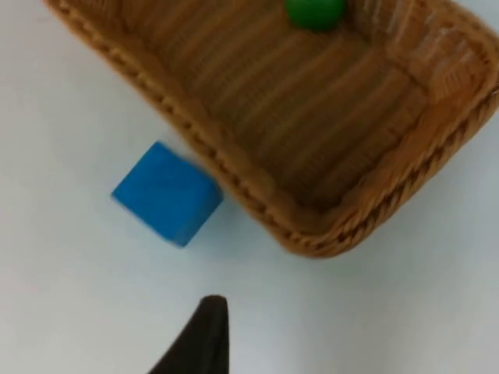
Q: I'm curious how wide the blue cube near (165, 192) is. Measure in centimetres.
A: 6.2
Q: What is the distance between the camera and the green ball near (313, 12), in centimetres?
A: 33.5
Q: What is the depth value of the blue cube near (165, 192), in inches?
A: 12.0
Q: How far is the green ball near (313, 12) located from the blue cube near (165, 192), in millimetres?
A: 164
